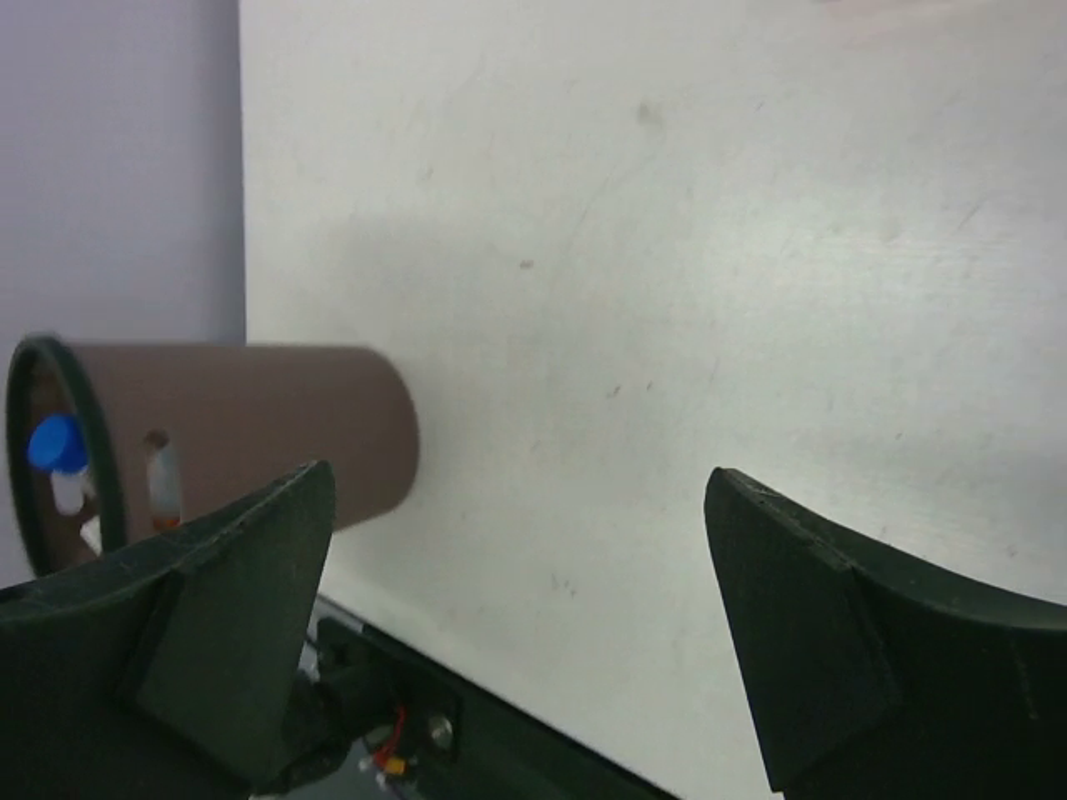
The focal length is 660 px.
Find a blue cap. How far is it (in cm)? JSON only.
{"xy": [57, 445], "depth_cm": 35.6}
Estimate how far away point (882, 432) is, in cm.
33.6
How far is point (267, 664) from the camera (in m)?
0.112
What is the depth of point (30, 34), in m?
0.570
